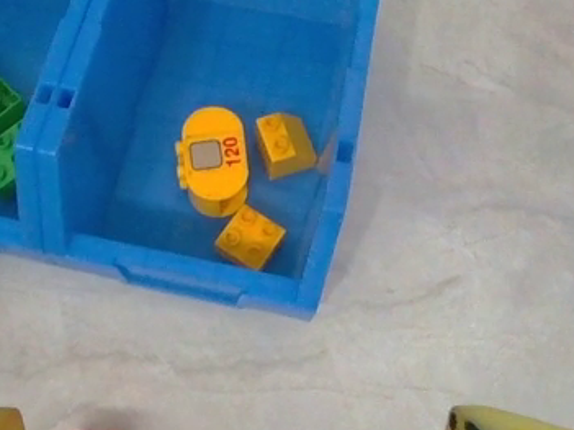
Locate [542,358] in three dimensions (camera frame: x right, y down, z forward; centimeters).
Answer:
(15.1, 8.6, 40.1)

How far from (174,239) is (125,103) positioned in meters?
0.092

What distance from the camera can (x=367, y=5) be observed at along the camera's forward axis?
34.6 centimetres

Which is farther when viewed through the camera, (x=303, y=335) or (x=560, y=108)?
(x=560, y=108)

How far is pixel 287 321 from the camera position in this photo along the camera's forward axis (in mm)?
396

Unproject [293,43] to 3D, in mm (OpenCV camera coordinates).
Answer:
(4, -123, 461)

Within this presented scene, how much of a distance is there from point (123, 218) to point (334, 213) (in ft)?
0.535

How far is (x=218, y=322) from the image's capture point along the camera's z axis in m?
0.392

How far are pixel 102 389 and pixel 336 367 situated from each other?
13.9 cm

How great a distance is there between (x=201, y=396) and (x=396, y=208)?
0.563 ft

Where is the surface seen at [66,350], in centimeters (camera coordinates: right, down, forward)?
(-13.3, 8.2, 37.9)

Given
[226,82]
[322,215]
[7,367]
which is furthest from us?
[226,82]

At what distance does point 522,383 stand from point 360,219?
135mm

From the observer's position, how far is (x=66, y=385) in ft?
1.220

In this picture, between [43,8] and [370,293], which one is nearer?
[370,293]

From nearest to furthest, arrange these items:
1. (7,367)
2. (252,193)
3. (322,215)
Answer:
(322,215), (7,367), (252,193)

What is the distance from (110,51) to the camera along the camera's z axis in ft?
1.153

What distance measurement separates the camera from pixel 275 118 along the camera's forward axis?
0.404 metres

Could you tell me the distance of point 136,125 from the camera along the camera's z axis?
1.405 ft

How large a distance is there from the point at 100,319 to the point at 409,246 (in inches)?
7.85

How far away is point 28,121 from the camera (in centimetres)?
30.7

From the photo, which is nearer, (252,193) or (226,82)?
(252,193)

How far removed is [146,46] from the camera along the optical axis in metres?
0.421
